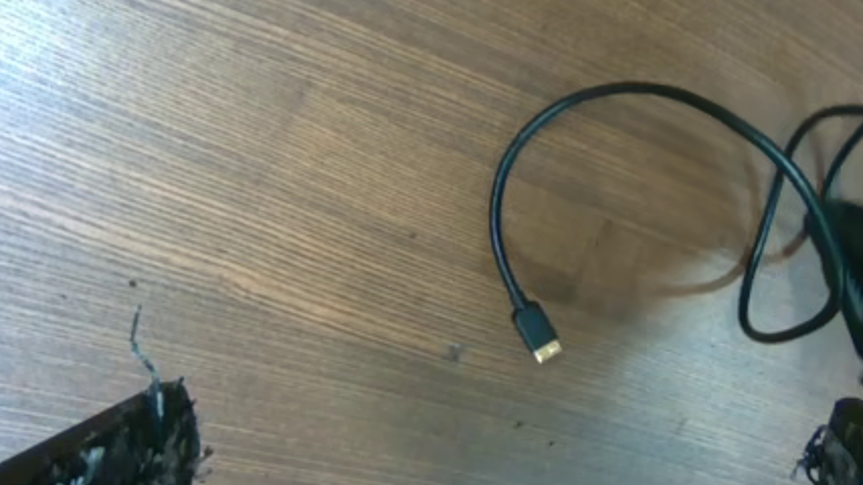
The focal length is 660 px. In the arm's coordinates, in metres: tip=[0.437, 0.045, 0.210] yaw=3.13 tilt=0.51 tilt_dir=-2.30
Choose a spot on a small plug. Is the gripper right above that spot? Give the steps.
Small plug: at (532, 322)
Spot straight below the gripper: (349, 227)
Error right in the image ≈ 0.090 m
Error up in the image ≈ -0.052 m
Image right, in the arm's axes = (cos(yaw), sin(yaw)) = (cos(3.13), sin(3.13)) = (-1.000, 0.012)
Image up, in the arm's axes = (-sin(yaw), cos(yaw)) = (-0.012, -1.000)
Move = error right × image right + error up × image up = 0.090 × (-1.000, 0.012) + (-0.052) × (-0.012, -1.000) = (-0.089, 0.053) m
Goal = tip + move = (0.437, 0.045) + (-0.089, 0.053) = (0.348, 0.098) m
Distance to move = √((-0.089)² + 0.053²) = 0.104 m
Lined up (within 0.02 m)? 0.104 ≥ 0.02, so no
